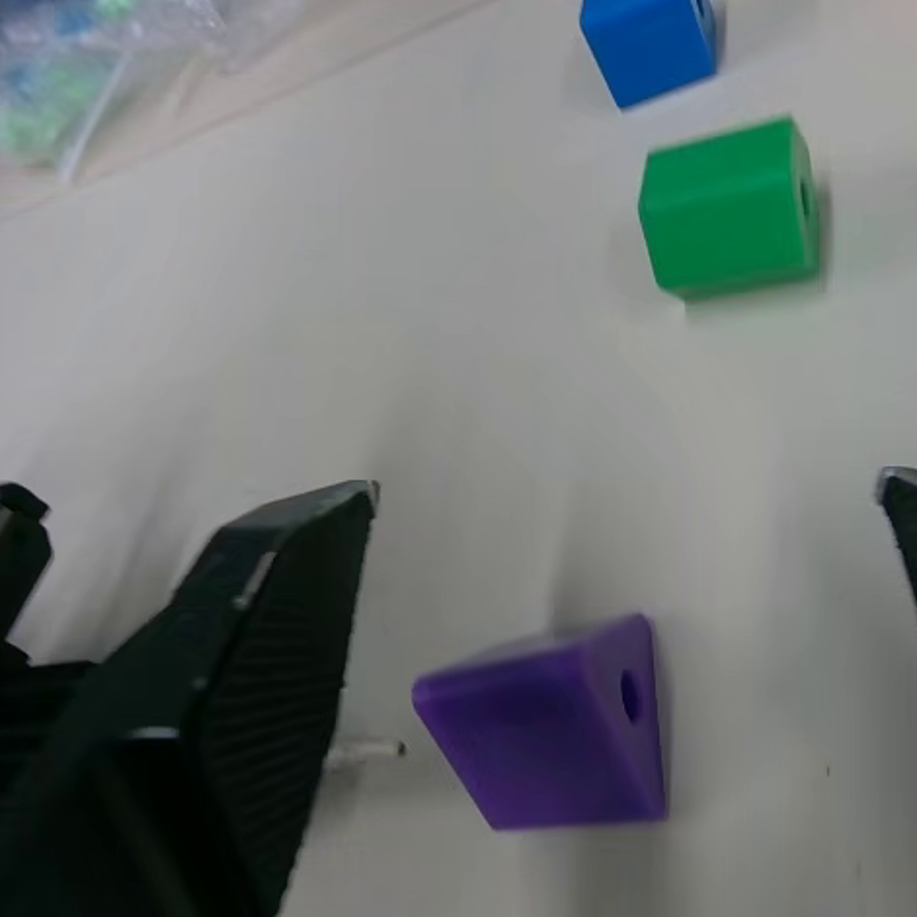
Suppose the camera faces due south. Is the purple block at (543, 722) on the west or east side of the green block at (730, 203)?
East
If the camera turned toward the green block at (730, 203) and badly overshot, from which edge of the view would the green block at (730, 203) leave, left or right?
Left
